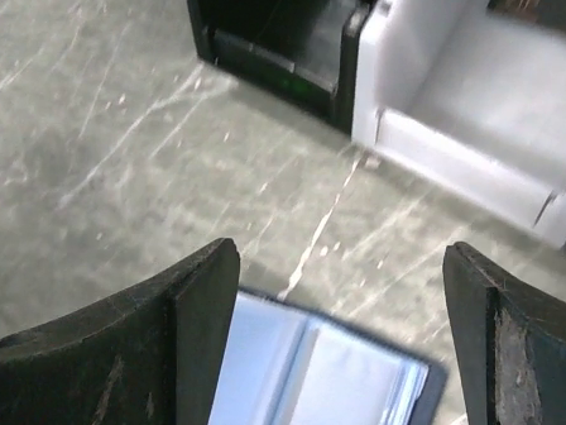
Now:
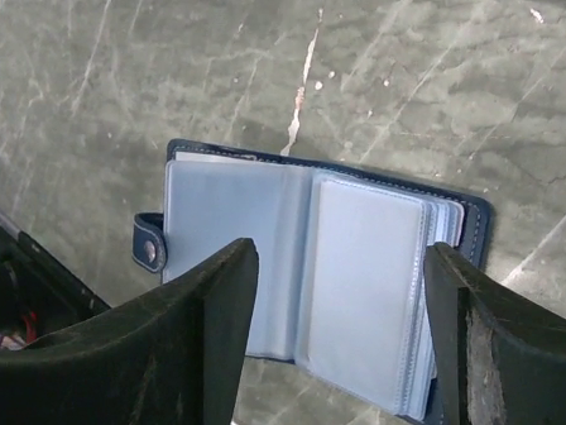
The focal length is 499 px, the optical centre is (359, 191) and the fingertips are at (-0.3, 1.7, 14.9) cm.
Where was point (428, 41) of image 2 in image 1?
[418, 243]
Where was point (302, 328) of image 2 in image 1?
out of view
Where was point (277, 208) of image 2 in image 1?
[274, 340]
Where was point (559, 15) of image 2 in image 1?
[509, 251]
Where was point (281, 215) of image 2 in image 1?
[275, 347]
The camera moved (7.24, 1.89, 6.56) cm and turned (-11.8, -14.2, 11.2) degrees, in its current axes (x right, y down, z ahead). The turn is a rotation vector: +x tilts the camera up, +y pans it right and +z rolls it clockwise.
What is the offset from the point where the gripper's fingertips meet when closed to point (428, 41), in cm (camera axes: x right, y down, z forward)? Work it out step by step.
In image 1: (418, 243)
Lens distortion: small
Corrected for the turn = (418, 243) rotated by (11.8, 14.2, -11.2) degrees = (549, 114)
Parallax in x = 549 − 428 = 121 px
Pixels from centre = 549 − 359 = 190 px
Depth = (focal length × move right − pixels from centre × move ahead) ÷ parallax = (499 × 7.24 − 190 × 6.56) ÷ 121 = (3612.76 − 1246.4) ÷ 121 = 2366.36 ÷ 121 = 19.6 cm
Right of the camera = (x − centre x) × depth ÷ focal length = (428 − 359) × 19.6 ÷ 499 = 2.7 cm
Down from the camera = (y − centre y) × depth ÷ focal length = (41 − 191) × 19.6 ÷ 499 = -5.9 cm
Offset = (right, down, depth) − fingertips = (2.7, -5.9, 19.6) − (-0.3, 1.7, 14.9) = (3.0, -7.6, 4.7) cm
Between the fingers? no
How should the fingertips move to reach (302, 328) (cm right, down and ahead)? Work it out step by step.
In image 1: out of view, so can't triangulate
Depth by eye ≈ 23.4 cm
Right of the camera = (x − centre x) × depth ÷ focal length = (302 − 359) × 23.4 ÷ 499 = -2.7 cm
Down from the camera = (y − centre y) × depth ÷ focal length = (328 − 191) × 23.4 ÷ 499 = 6.4 cm
Offset = (right, down, depth) − fingertips = (-2.7, 6.4, 23.4) − (-0.3, 1.7, 14.9) = (-2.4, 4.7, 8.5) cm
Between the fingers? no
